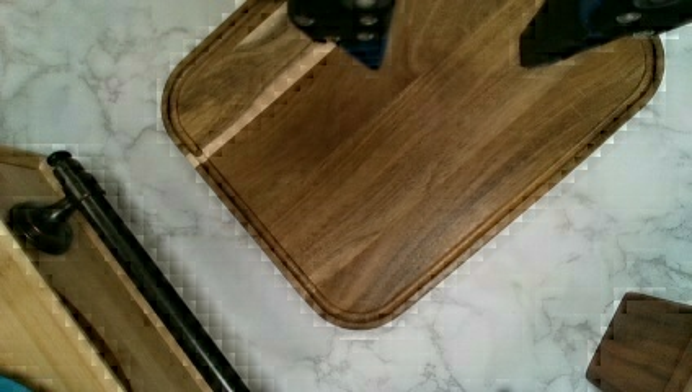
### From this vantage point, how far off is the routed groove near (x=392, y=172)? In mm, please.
453 millimeters

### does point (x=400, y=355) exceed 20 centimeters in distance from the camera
yes

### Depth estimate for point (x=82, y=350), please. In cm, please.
34.4 centimeters

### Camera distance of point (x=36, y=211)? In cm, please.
39.1 centimeters

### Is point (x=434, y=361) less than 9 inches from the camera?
no

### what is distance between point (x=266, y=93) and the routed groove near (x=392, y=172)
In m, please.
0.139 meters

